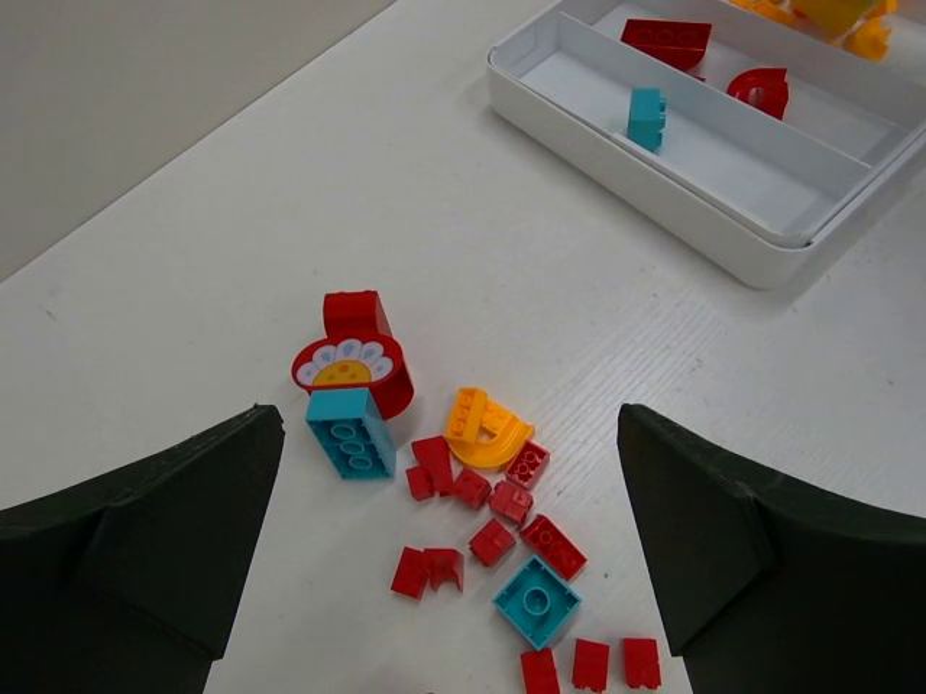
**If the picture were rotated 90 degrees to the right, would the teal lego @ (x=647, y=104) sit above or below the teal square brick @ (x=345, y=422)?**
below

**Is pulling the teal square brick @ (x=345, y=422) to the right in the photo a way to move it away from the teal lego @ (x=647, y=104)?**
no

